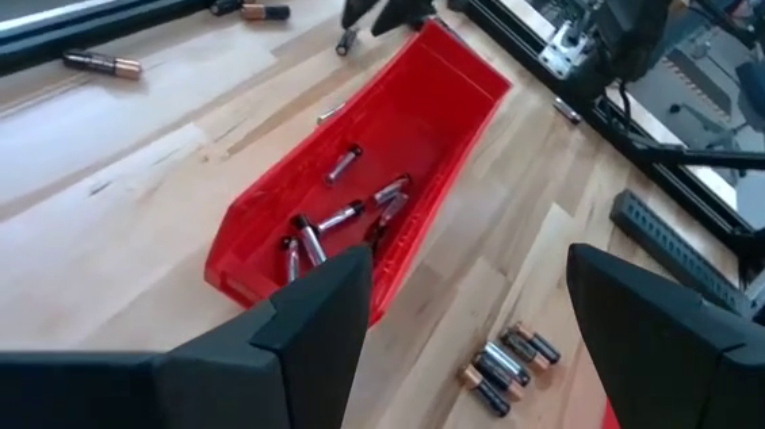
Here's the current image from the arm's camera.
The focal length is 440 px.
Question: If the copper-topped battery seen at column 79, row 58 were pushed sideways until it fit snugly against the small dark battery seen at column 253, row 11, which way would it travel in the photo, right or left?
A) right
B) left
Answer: A)

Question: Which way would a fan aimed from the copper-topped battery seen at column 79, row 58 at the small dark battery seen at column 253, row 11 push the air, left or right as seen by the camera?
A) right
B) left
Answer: A)

